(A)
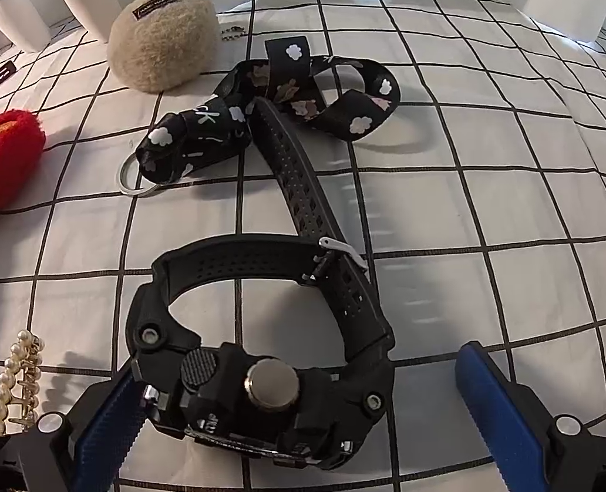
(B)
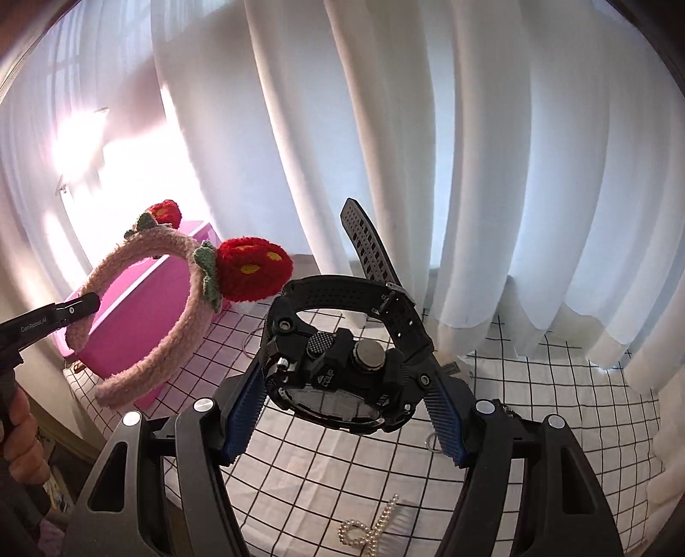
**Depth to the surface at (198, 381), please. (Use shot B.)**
about 38.0 cm

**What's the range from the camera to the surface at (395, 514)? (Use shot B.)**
about 21.3 cm

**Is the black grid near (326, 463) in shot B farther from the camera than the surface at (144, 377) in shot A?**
yes

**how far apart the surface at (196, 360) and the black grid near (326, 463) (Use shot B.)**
about 29.9 cm

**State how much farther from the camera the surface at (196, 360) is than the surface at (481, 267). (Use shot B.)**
about 15.3 cm

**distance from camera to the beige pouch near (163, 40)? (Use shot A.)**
about 14.6 cm

